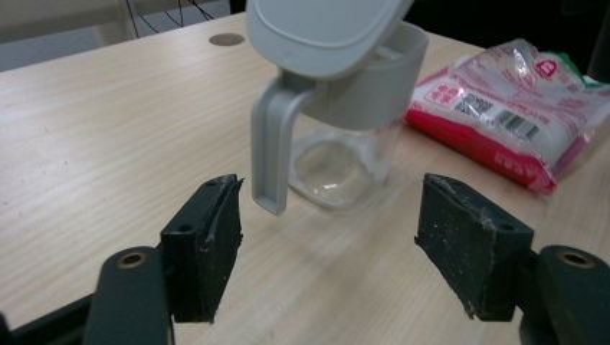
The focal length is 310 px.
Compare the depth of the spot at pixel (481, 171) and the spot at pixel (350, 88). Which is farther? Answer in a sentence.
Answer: Between the spot at pixel (481, 171) and the spot at pixel (350, 88), the object deeper in the scene is the spot at pixel (481, 171).
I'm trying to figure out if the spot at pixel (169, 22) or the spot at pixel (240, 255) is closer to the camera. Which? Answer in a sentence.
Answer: Between the spot at pixel (169, 22) and the spot at pixel (240, 255), the one that comes first in depth is the spot at pixel (240, 255).
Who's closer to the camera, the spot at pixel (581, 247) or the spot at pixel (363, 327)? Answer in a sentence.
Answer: Of the spot at pixel (581, 247) and the spot at pixel (363, 327), the camera is closer to the spot at pixel (363, 327).
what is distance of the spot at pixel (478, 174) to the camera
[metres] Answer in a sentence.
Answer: In this image, the depth of the spot at pixel (478, 174) is roughly 0.248 m.
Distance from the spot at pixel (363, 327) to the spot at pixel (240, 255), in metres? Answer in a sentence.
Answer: The real-world distance between the spot at pixel (240, 255) and the spot at pixel (363, 327) is approximately 0.078 m.
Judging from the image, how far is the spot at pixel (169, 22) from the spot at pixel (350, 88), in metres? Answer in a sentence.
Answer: The real-world distance between the spot at pixel (169, 22) and the spot at pixel (350, 88) is approximately 1.822 m.
